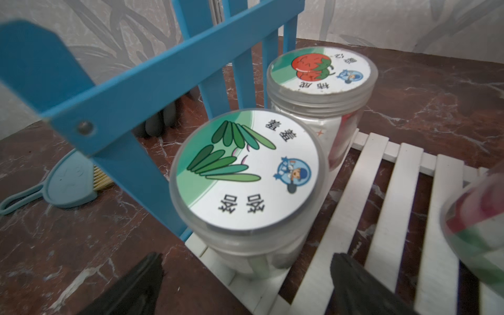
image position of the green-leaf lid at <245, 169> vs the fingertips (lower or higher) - Higher.
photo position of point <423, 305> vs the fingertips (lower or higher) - Lower.
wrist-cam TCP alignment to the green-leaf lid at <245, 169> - 0 cm to the left and 4 cm up.
